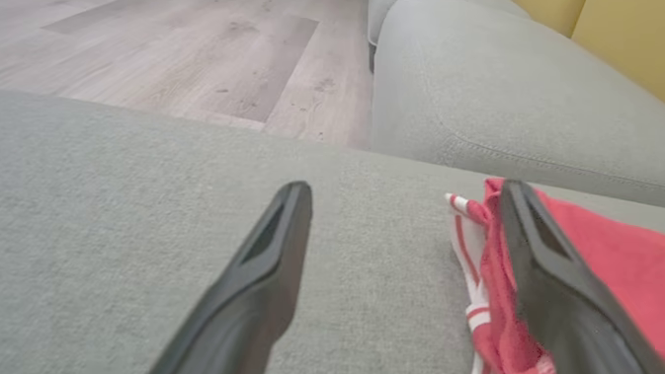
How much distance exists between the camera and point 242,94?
1358 millimetres

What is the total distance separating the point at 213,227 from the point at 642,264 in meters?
0.222

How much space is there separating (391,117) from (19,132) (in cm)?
54.5

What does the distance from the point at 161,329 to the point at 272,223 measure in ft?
0.438

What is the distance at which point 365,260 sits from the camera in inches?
10.37

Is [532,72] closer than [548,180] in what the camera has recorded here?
No

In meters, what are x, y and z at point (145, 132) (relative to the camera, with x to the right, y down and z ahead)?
(-0.132, -0.040, 0.364)

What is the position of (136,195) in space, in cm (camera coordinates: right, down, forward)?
(-10.8, 0.4, 28.7)

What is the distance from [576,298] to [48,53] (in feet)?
5.014

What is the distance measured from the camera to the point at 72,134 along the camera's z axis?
0.342 meters

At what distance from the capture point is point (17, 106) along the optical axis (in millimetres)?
370

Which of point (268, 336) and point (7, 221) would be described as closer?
point (268, 336)

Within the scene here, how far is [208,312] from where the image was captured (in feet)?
0.262

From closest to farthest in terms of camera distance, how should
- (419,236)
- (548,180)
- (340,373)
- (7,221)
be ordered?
(340,373)
(7,221)
(419,236)
(548,180)

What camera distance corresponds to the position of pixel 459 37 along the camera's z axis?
3.027ft

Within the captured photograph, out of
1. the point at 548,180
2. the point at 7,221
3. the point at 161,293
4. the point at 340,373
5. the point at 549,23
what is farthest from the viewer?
the point at 549,23

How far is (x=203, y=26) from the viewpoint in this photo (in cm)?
182.4

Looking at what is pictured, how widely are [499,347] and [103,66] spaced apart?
1376 mm

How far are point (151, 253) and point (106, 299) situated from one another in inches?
1.29

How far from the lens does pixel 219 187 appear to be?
0.307 m

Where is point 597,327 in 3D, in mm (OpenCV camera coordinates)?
(43, 23, 74)

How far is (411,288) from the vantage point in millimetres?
249
